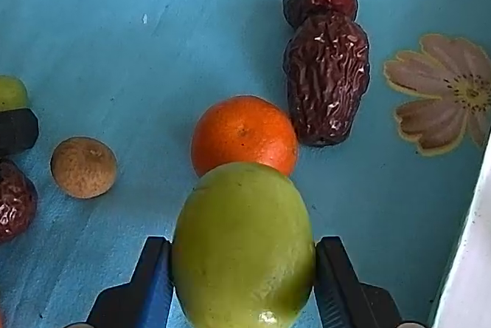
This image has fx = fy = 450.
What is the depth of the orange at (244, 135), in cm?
16.0
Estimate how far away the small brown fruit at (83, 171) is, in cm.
17.4
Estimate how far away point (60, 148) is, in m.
0.168
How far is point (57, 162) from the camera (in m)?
0.167
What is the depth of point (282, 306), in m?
0.103
